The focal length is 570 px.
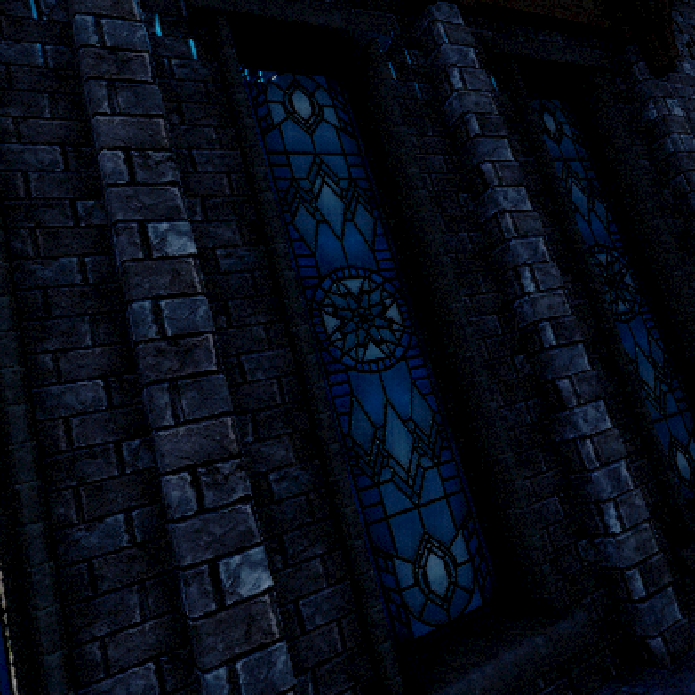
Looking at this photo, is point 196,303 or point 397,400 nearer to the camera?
point 196,303

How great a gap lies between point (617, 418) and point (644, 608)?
1536 millimetres

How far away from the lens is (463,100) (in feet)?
16.1

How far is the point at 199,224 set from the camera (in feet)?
12.5

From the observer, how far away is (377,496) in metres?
4.04

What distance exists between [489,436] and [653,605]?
169cm

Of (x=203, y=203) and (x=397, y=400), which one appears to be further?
(x=397, y=400)

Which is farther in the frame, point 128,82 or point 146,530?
point 128,82

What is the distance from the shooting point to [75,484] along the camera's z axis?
122 inches

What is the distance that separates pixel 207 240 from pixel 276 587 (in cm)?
221

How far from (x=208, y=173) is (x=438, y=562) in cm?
319

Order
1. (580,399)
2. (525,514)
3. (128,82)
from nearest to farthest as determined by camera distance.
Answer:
(128,82) < (525,514) < (580,399)

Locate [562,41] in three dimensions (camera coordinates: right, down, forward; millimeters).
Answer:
(2485, -3535, 6340)

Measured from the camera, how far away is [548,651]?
12.4 ft

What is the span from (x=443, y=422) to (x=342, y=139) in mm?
2543

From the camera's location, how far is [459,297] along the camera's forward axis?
4414mm

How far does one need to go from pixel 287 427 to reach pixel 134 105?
7.33 ft

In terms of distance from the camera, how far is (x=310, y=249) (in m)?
4.40

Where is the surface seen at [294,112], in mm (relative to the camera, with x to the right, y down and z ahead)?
(-440, -1973, 4728)

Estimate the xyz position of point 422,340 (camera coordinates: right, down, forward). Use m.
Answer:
(0.61, -0.07, 4.59)

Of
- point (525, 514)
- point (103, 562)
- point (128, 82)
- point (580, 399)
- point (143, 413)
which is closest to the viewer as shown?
point (103, 562)

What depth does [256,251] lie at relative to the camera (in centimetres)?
394

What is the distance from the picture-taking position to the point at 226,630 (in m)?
2.94
